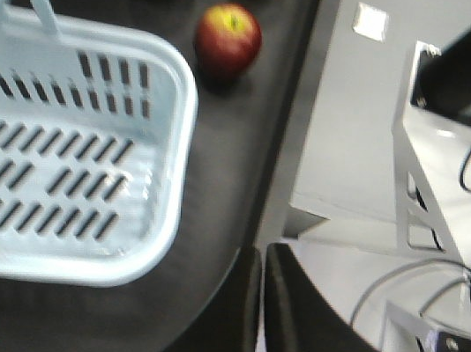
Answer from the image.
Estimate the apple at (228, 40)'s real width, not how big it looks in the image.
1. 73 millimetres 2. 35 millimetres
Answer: 1. 73 millimetres
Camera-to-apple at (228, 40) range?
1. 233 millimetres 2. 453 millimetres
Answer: 2. 453 millimetres
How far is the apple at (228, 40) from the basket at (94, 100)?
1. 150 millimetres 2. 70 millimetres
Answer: 1. 150 millimetres
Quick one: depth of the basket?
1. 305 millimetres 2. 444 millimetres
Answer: 2. 444 millimetres
